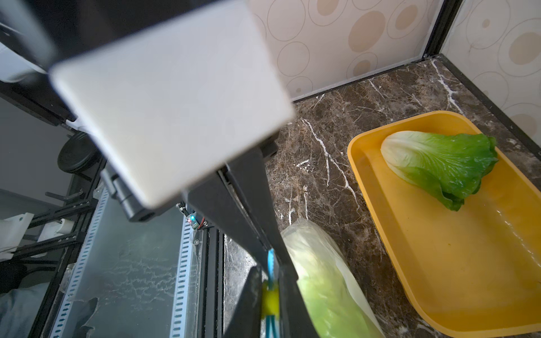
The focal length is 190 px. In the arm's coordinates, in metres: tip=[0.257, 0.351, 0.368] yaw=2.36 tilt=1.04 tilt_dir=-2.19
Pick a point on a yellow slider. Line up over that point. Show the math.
Yellow slider: pixel (270, 300)
Spot straight below the gripper: (270, 275)
Error right in the image ≈ 0.003 m
Error up in the image ≈ -0.010 m
Image right, in the arm's axes = (cos(yaw), sin(yaw)) = (cos(2.36), sin(2.36)) = (-0.710, 0.704)
Image up, in the arm's axes = (-sin(yaw), cos(yaw)) = (-0.704, -0.710)
Move = error right × image right + error up × image up = 0.003 × (-0.710, 0.704) + (-0.010) × (-0.704, -0.710) = (0.005, 0.009) m
Goal = tip + move = (0.257, 0.351) + (0.005, 0.009) = (0.262, 0.360) m
Length of the move = √(0.005² + 0.009²) = 0.010 m
Already lined up (within 0.02 m)? 0.010 < 0.02, so yes
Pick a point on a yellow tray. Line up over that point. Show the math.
Yellow tray: pixel (439, 278)
Spot straight below the gripper: (270, 275)
Error right in the image ≈ 0.225 m
Error up in the image ≈ 0.018 m
Image right, in the arm's axes = (cos(yaw), sin(yaw)) = (cos(2.36), sin(2.36)) = (-0.710, 0.704)
Image up, in the arm's axes = (-sin(yaw), cos(yaw)) = (-0.704, -0.710)
Move = error right × image right + error up × image up = 0.225 × (-0.710, 0.704) + 0.018 × (-0.704, -0.710) = (-0.172, 0.146) m
Goal = tip + move = (0.257, 0.351) + (-0.172, 0.146) = (0.085, 0.497) m
Length of the move = √((-0.172)² + 0.146²) = 0.226 m
Already lined up (within 0.02 m)? 0.226 ≥ 0.02, so no
